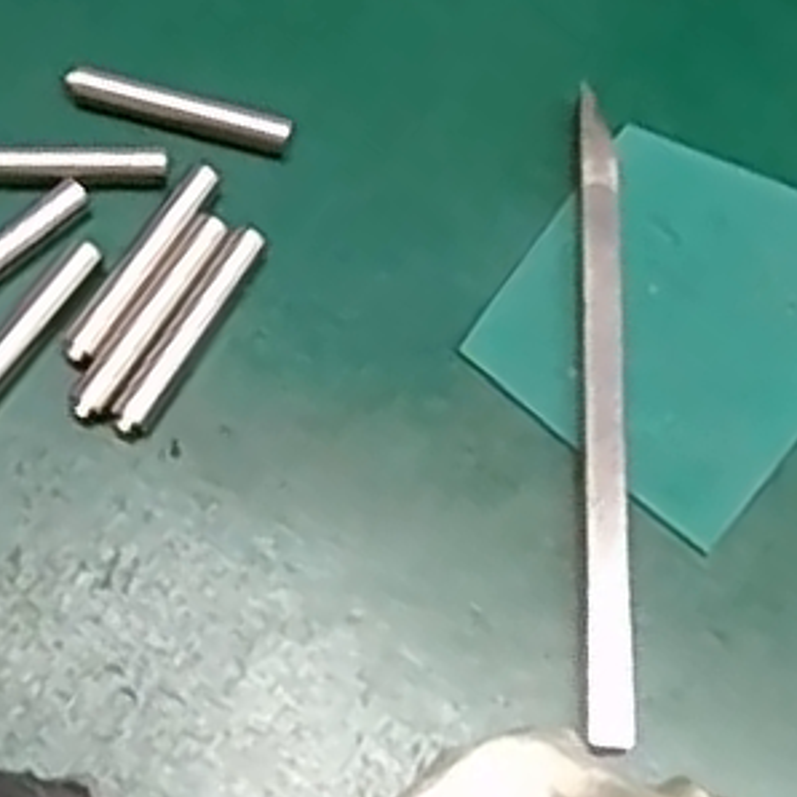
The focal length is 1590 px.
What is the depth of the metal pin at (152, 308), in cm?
31.4
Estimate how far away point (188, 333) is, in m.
0.311
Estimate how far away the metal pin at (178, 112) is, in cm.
33.3
